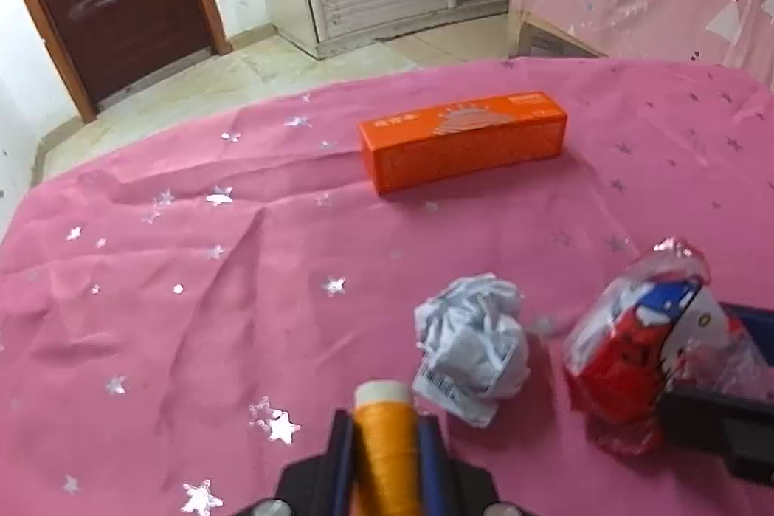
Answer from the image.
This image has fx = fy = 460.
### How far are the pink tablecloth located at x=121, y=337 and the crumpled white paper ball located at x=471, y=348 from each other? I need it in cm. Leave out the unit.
13.6

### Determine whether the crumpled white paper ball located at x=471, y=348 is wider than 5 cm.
no

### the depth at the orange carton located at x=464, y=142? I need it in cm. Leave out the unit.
17.6

